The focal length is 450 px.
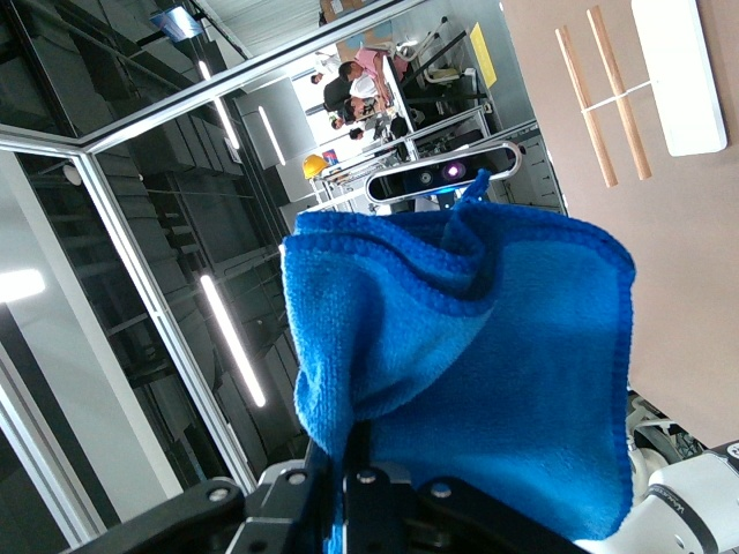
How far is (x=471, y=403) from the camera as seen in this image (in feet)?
0.486

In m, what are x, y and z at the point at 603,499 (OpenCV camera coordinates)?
(0.077, 0.074, 0.148)

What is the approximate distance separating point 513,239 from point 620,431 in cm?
7.5

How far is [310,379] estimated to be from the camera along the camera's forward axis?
129 millimetres

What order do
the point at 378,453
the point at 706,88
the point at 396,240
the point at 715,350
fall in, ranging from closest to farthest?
1. the point at 396,240
2. the point at 378,453
3. the point at 706,88
4. the point at 715,350

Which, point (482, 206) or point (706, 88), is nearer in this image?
point (482, 206)

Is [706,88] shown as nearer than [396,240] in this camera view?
No

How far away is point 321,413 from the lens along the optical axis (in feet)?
0.412

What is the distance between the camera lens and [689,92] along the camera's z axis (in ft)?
1.987

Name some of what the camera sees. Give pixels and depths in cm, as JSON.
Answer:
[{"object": "towel", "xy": [485, 359], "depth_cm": 14.8}]

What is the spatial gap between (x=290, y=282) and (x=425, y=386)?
0.052 metres

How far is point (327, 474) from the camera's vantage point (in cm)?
12.8

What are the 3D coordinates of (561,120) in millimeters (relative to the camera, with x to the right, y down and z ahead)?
(433, -362, 1016)

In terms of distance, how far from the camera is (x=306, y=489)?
0.112m

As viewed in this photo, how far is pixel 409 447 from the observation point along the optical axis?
0.147 meters

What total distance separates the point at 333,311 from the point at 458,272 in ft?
0.118

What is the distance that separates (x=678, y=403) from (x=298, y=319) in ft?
3.759

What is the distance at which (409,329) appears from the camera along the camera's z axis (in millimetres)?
125
